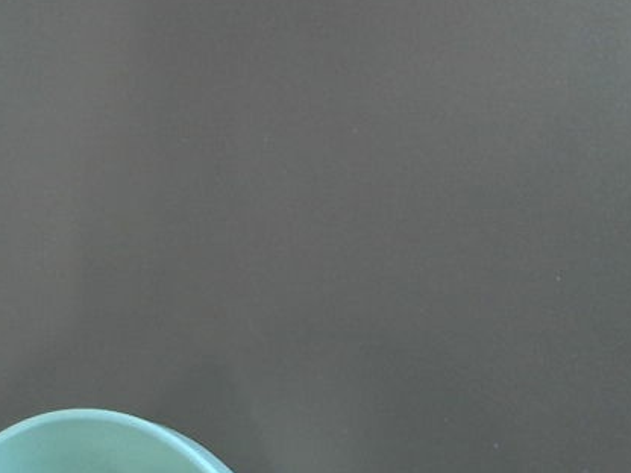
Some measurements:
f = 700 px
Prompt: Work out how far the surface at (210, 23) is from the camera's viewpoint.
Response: Approx. 292 millimetres.

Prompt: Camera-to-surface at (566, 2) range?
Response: Approx. 257 millimetres.

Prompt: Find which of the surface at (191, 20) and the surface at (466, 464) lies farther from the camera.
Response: The surface at (191, 20).

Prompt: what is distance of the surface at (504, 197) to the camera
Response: Approx. 251 millimetres.

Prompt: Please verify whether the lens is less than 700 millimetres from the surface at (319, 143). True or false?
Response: True.

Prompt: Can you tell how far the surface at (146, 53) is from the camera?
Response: Approx. 297 millimetres.

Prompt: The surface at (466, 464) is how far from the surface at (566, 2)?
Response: Approx. 166 millimetres.

